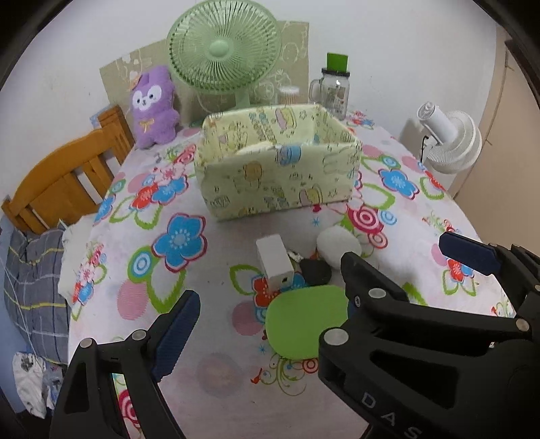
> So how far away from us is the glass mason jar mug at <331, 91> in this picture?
399 millimetres
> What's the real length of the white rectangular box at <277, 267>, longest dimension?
55 millimetres
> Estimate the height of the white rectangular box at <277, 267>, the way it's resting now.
36 millimetres
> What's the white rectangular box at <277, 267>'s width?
28 millimetres
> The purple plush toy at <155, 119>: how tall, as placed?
180 millimetres
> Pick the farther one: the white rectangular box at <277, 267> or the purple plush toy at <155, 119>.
the purple plush toy
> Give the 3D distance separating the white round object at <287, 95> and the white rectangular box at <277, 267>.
471 millimetres
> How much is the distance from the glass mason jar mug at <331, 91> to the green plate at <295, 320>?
496 millimetres
